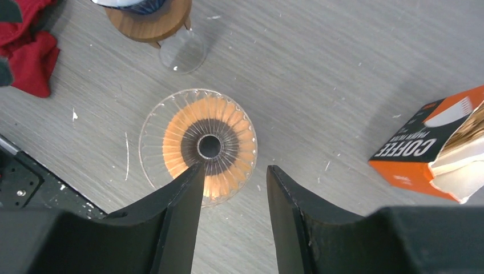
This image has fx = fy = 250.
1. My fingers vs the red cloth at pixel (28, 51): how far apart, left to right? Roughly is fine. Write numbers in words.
Left by thirty-four centimetres.
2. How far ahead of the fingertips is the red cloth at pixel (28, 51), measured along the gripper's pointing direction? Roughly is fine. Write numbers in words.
Twenty-eight centimetres.
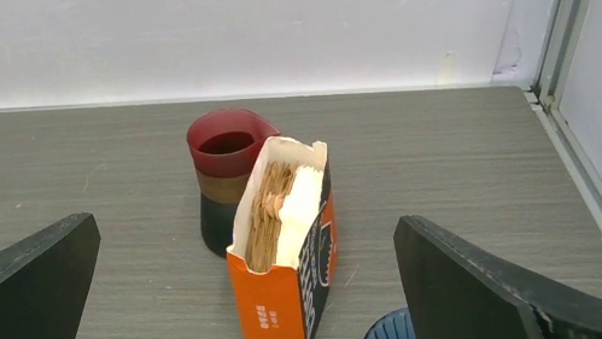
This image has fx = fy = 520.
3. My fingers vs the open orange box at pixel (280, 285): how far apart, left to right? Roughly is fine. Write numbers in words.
Right by two centimetres.
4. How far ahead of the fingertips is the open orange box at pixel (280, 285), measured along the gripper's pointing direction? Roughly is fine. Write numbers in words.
Nine centimetres.
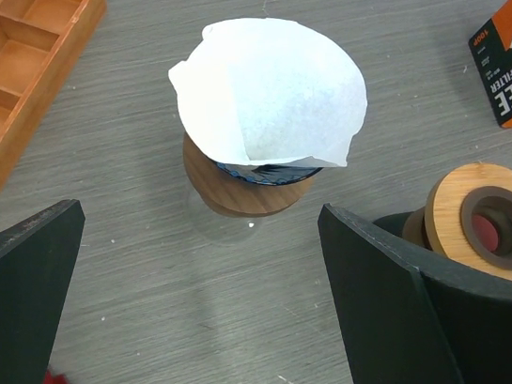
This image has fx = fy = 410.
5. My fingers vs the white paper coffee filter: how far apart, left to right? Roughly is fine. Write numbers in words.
Right by five centimetres.
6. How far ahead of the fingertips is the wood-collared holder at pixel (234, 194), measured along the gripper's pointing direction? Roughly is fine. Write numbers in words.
Eight centimetres.
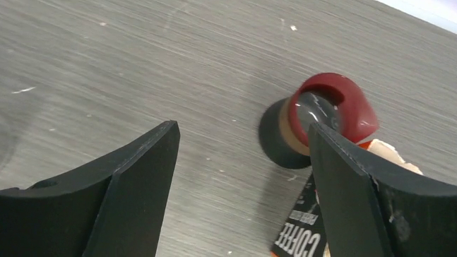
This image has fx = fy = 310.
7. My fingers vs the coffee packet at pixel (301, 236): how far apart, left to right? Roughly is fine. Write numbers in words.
Right by five centimetres.
